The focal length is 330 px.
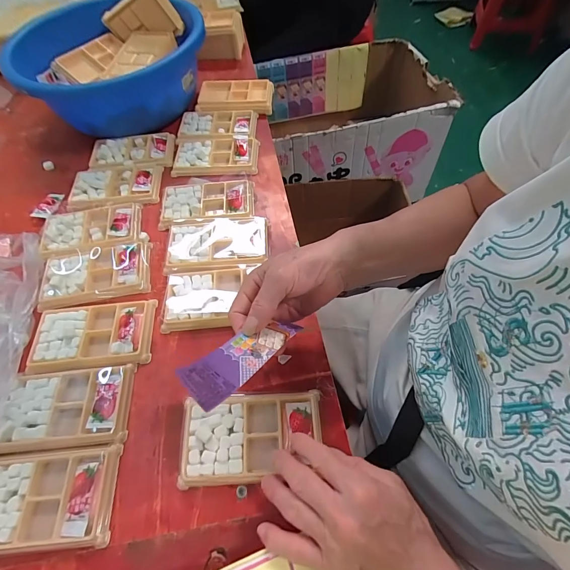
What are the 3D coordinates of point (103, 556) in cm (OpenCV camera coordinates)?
(-15.8, 23.6, 28.7)

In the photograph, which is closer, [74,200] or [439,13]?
[74,200]

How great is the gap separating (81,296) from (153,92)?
0.34m

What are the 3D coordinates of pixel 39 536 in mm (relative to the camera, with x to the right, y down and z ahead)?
(-217, 222, 291)

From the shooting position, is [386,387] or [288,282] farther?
[386,387]

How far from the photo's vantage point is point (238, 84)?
623 mm

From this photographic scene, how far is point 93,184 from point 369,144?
0.62 m

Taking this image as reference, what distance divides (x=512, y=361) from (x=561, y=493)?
0.245 feet

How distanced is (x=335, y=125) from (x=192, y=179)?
748 millimetres

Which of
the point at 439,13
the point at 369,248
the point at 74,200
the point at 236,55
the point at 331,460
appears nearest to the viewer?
the point at 331,460

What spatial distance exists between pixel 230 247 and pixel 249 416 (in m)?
0.21

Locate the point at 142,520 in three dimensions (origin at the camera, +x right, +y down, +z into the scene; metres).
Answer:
(-0.129, 0.213, 0.297)

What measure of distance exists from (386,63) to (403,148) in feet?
1.09

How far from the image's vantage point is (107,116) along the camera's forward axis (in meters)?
0.53

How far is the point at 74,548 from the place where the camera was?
0.29 meters

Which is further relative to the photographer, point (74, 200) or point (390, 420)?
point (74, 200)

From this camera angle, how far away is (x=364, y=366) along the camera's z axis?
482 millimetres

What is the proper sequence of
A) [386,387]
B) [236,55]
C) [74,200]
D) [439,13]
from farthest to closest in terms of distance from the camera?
[439,13] → [236,55] → [74,200] → [386,387]

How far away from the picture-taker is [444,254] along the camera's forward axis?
0.34 m

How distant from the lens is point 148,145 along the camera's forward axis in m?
0.56

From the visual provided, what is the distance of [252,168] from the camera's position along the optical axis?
0.52 metres

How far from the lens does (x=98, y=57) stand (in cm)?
61.7

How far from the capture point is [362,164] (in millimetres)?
854
